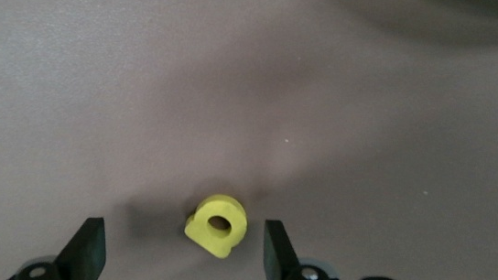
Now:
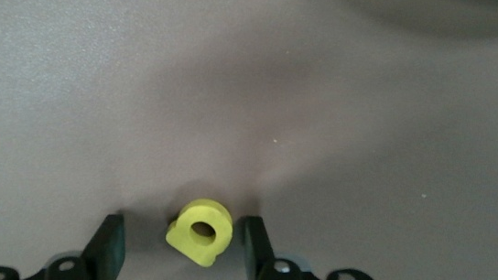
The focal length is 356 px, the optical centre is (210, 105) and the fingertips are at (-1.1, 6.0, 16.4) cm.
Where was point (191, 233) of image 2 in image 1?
[209, 227]
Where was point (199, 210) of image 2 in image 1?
[215, 205]
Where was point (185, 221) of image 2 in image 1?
[202, 215]
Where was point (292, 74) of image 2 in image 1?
[303, 78]
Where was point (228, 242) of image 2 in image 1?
[242, 235]
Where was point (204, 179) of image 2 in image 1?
[220, 176]
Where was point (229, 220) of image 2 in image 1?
[243, 214]
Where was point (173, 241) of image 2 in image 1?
[191, 233]
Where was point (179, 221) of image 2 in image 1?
[197, 215]
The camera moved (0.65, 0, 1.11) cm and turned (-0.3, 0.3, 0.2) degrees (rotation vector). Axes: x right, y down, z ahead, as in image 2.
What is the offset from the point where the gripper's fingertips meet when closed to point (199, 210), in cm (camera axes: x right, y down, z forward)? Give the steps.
Same point in image 1: (215, 205)
Lens distortion: small, but the parallax is too slight for a reliable depth
Depth by eye: about 14.9 cm
Right of the camera = (x - centre x) * depth / focal length = (199 - 210) * 14.9 / 356 = -0.5 cm
Down from the camera = (y - centre y) * depth / focal length = (210 - 105) * 14.9 / 356 = 4.4 cm
From the fingertips = (right, down, depth) - fingertips = (-0.5, 4.4, 14.9) - (-1.1, 6.0, 16.4) = (0.6, -1.6, -1.5) cm
Between the fingers? maybe
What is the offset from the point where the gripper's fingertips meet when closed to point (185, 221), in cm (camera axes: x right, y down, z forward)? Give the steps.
Same point in image 1: (202, 215)
Lens distortion: small
Without the rotation = (202, 215) rotated by (0.3, -0.3, -0.2) degrees = (201, 213)
Parallax in x = 201 - 185 = 16 px
Pixels from centre = 201 - 210 = -9 px
Depth = (focal length * move right - pixels from centre * move ahead) / parallax = (356 * 0.65 - (-9) * 1.11) / 16 = (231.4 - (-9.99)) / 16 = 241.39 / 16 = 15.1 cm
Right of the camera = (x - centre x) * depth / focal length = (185 - 210) * 15.1 / 356 = -1.1 cm
Down from the camera = (y - centre y) * depth / focal length = (221 - 105) * 15.1 / 356 = 4.9 cm
From the fingertips = (right, down, depth) - fingertips = (-1.1, 4.9, 15.1) - (-1.1, 6.0, 16.4) = (0.0, -1.1, -1.3) cm
Between the fingers? maybe
